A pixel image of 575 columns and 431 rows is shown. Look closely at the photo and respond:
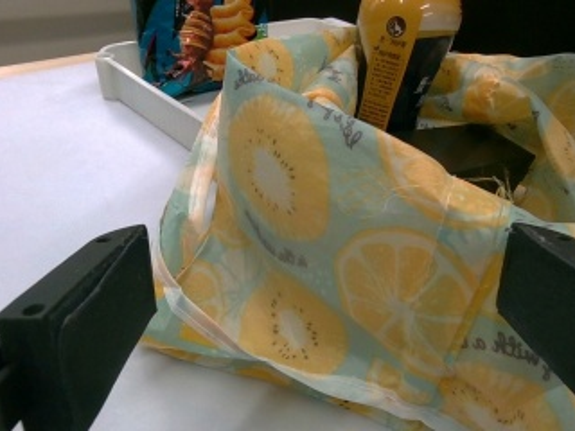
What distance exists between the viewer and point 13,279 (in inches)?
7.54

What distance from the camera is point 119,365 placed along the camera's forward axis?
0.077 metres

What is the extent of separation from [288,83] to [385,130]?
0.100 metres

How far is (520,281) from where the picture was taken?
7.9 cm

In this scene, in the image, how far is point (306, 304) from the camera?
150mm

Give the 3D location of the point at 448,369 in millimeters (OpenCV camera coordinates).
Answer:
(48, 46, 116)

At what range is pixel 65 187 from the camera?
0.813ft

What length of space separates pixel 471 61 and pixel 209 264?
0.691 feet

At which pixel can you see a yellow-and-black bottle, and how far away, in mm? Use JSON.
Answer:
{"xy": [399, 61], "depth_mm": 229}

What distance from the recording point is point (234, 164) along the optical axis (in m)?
0.146

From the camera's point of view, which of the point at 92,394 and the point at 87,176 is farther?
the point at 87,176

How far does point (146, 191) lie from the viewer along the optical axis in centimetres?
25.3

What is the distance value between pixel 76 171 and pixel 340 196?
21.3cm

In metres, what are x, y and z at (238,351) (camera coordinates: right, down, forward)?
(-0.018, 0.050, 0.143)

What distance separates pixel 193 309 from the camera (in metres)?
0.147

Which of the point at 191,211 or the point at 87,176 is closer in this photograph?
the point at 191,211

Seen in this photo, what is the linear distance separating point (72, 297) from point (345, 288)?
3.43 inches

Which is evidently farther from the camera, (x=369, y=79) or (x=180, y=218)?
(x=369, y=79)
